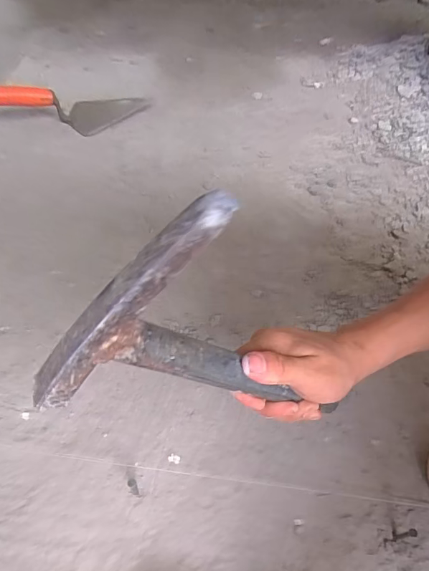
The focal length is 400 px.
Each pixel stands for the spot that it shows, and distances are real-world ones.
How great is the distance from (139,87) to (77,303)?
59.2cm

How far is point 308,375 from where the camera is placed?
0.279 meters

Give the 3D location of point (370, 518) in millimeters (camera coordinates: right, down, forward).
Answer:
(169, 254, 402)

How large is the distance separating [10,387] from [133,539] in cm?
25.1

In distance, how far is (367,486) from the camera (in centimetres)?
42.7

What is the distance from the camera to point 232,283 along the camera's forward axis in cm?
61.9

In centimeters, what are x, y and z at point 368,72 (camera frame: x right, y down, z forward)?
(34.3, -46.0, 102.4)

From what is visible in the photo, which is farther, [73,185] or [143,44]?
[143,44]

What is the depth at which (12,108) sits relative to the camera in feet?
2.718

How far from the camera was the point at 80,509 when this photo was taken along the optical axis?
40.2 centimetres

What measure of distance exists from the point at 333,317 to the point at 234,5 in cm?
107.4

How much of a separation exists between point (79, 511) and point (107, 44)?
1048mm

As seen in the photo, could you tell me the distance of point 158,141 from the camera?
85.0 cm

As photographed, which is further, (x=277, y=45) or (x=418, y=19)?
(x=418, y=19)

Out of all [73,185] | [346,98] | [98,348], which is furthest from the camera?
[346,98]

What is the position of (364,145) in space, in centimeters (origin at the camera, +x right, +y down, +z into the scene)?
(28.8, -25.7, 85.5)

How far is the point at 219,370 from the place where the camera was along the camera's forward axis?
0.255m

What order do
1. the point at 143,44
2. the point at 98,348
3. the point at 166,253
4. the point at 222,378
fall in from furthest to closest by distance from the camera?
the point at 143,44 → the point at 222,378 → the point at 98,348 → the point at 166,253

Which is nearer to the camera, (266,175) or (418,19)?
(266,175)

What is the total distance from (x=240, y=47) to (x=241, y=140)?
39.4 centimetres

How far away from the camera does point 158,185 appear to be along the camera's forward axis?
2.543 feet

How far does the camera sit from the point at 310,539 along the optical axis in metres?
0.386

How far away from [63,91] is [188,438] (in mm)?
856
